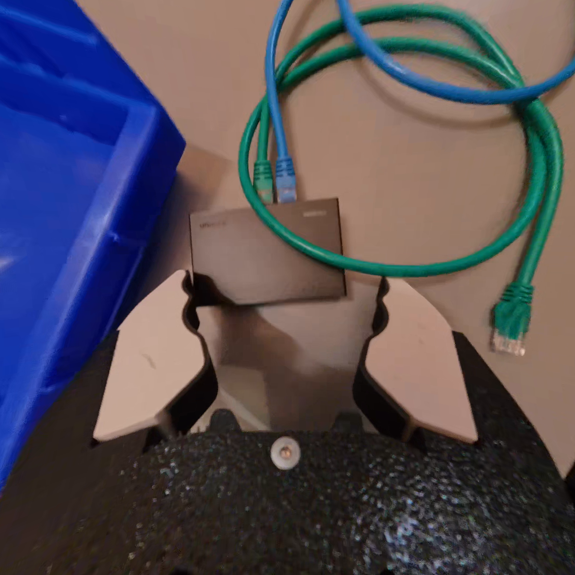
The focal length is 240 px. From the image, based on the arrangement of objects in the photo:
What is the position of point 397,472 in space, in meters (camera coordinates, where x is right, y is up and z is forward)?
(0.021, -0.035, 0.046)

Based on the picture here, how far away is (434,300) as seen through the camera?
14.4 cm

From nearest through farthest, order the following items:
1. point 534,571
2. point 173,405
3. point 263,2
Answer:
1. point 534,571
2. point 173,405
3. point 263,2

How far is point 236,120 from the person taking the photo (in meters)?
0.162

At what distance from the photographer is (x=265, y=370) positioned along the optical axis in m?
0.151

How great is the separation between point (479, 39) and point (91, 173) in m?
0.261

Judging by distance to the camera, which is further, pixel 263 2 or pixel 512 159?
pixel 263 2

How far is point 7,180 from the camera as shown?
17.2cm

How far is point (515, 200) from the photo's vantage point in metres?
0.142

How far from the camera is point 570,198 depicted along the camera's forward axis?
0.457ft

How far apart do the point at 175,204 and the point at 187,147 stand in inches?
1.58

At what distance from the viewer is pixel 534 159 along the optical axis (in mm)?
138

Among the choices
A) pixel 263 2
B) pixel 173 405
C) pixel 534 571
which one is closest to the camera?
pixel 534 571

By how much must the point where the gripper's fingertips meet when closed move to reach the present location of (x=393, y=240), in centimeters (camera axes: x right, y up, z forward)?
(6.5, 1.8, 0.5)

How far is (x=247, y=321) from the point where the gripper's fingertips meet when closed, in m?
0.042

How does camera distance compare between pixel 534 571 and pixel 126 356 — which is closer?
pixel 534 571

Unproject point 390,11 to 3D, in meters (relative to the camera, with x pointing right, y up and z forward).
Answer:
(0.064, 0.173, 0.151)

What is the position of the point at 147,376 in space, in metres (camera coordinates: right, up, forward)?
(-0.040, -0.025, 0.068)

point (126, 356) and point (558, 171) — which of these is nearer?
point (126, 356)

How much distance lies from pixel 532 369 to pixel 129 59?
0.328 metres

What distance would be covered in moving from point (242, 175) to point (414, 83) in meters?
0.106

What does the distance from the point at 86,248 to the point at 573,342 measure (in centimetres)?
25.8

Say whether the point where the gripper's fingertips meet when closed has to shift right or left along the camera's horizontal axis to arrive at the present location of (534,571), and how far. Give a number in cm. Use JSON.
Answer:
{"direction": "right", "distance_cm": 3.9}

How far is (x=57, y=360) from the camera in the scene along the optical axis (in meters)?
0.111

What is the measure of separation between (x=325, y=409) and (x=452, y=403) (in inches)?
3.81

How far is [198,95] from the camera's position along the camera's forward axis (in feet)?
0.542

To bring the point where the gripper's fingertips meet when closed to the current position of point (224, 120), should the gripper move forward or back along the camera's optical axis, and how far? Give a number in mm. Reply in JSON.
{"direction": "forward", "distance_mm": 19}
